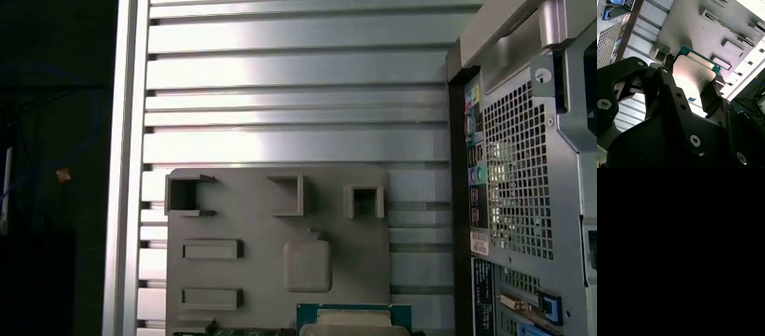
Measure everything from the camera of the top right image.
So how far away from us is the cpu @ (693, 75) in this picture? Tell me briefly.
The depth of the cpu @ (693, 75) is 0.151 m.
how far pixel (621, 22) from the cpu @ (693, 75)
Tell me briefly.
Going straight from pixel (621, 22) to the cpu @ (693, 75) covers 0.195 m.
Need depth of pixel (621, 37) from the camera. Tell me briefly.
The depth of pixel (621, 37) is 0.311 m.
Q: distance between pixel (699, 133) and pixel (600, 51)? Tell me briefly.
The actual distance between pixel (699, 133) and pixel (600, 51) is close to 0.219 m.
distance camera pixel (610, 103)
Tell me briefly.
From the lens, pixel (610, 103) is about 0.065 m away.
